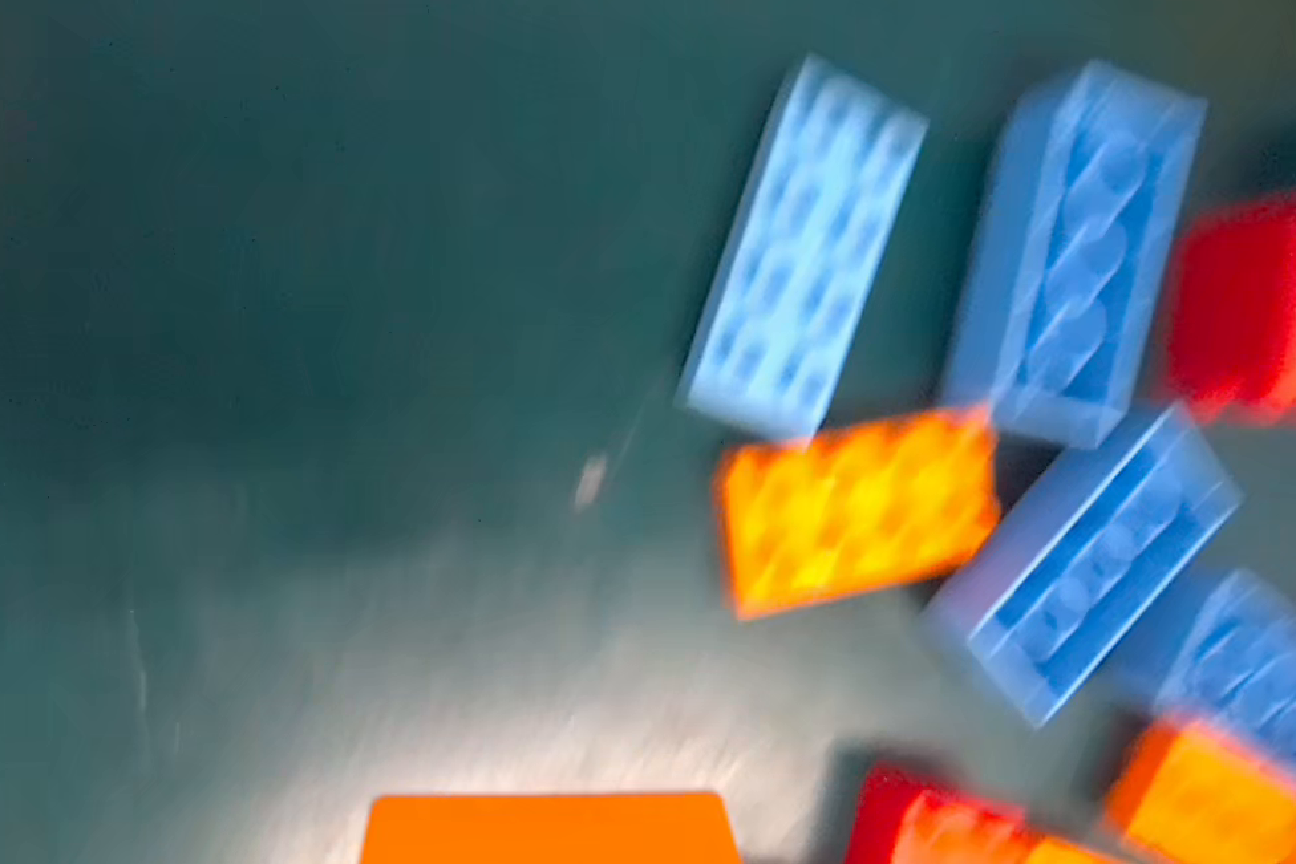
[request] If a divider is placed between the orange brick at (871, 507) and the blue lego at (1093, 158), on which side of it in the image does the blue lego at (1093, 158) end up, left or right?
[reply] right
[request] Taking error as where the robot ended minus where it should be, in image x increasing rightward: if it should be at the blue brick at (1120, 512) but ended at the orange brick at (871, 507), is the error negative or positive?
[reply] negative
